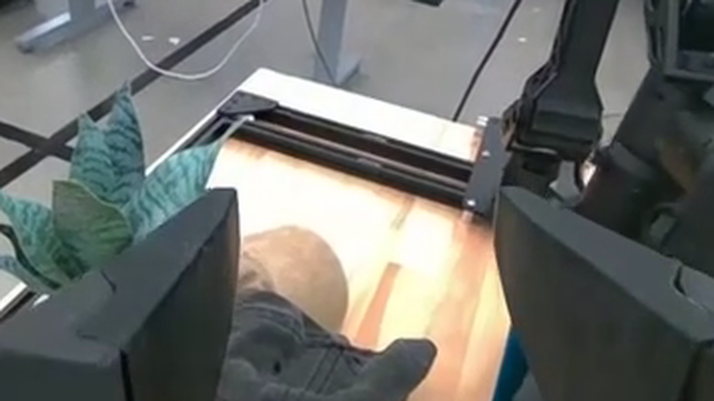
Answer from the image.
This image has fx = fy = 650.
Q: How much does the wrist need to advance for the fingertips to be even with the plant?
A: Around 23.3 centimeters
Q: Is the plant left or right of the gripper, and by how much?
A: Left: 13.6 centimeters
